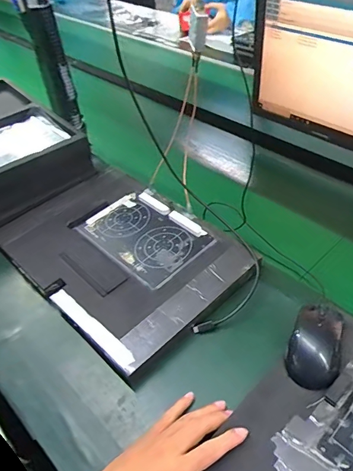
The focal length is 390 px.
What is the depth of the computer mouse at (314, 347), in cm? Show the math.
Edges: (314, 304), (314, 390)
Actual size ≈ 10.6 cm
Size in the image = 390 - 304 = 86 px
Distance from the camera = focal length · actual size / size in the image = 390 · 10.6 / 86 = 48.1 cm
